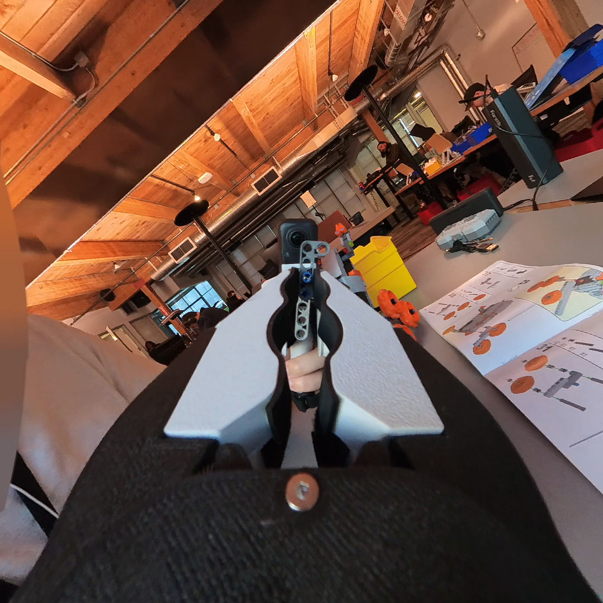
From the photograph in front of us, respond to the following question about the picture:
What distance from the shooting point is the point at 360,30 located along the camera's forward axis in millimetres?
4748

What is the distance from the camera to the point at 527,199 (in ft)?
1.568

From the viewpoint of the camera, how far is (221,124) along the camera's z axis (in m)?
4.664

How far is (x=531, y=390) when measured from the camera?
0.604ft

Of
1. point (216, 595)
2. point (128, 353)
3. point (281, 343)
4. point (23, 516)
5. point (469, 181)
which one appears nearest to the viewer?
point (216, 595)

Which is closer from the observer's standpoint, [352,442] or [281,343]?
[352,442]

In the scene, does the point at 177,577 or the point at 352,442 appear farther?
the point at 352,442

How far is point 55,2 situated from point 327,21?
3670 millimetres

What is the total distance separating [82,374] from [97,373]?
15 millimetres

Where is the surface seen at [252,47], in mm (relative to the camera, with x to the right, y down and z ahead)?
(-428, -2231, 2419)

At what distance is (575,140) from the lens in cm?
227.0

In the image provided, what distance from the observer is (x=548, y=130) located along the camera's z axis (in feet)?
7.991

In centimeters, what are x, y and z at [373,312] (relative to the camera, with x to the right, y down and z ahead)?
(2.6, 0.4, 10.2)

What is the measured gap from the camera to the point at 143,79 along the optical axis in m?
2.531

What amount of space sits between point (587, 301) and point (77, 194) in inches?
151.94

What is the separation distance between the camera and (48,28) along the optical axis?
86.39 inches

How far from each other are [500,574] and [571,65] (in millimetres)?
2534

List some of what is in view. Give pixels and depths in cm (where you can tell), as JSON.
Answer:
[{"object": "grey perforated beam", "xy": [304, 308]}, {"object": "open instruction booklet", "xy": [538, 327], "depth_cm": 22.2}, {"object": "grey table", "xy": [553, 236], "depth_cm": 33.9}, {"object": "wooden ceiling", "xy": [117, 51], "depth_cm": 248.2}, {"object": "yellow bin", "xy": [384, 268], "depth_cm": 48.5}]
